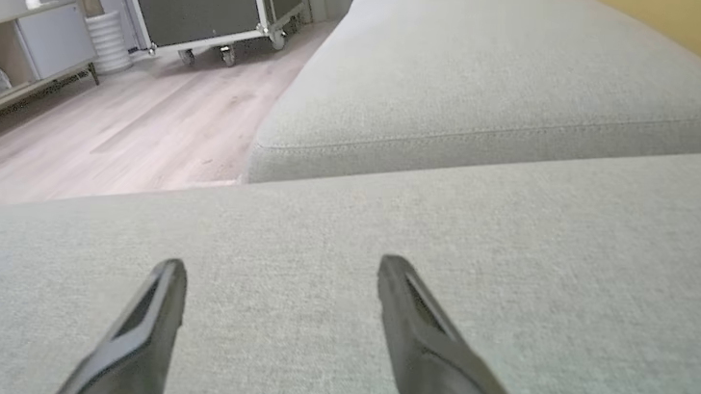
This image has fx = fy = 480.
Operator: Okay, the surface at <153, 250> versus the wood floor at pixel <120, 140>: which one's closer to the camera?
Robot: The surface at <153, 250>.
Operator: how far between the surface at <62, 39> and the surface at <153, 250>
Robot: 278.0 centimeters.
Operator: how far away is the grey seat at pixel <525, 312> from the camera in this shot
Robot: 21.2 centimeters.
Operator: Which is nearer to the camera, would you say: the surface at <470, 282> or the surface at <651, 346>?
Robot: The surface at <651, 346>.
Operator: Give the 3D distance separating the surface at <470, 282> and the grey seat at pixel <525, 312>.
Robot: 2.9 centimeters.
Operator: Ranking the surface at <29, 70> and the surface at <304, 200> by distance from the camera, which comes out farther?
Robot: The surface at <29, 70>.
Operator: Check whether the distance from the camera to the surface at <24, 76> exceeds 500 centimeters. Write 1 for yes and 0 for no.
Robot: 0
